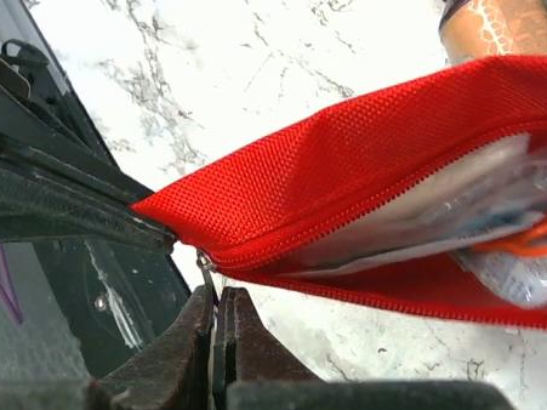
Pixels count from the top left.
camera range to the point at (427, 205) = 14.5 cm
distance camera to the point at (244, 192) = 11.9 cm
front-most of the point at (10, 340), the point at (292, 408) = the point at (292, 408)
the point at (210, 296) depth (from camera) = 12.8 cm
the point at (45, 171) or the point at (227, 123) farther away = the point at (227, 123)
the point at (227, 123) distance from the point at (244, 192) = 23.2 cm
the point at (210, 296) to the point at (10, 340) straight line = 41.4 cm
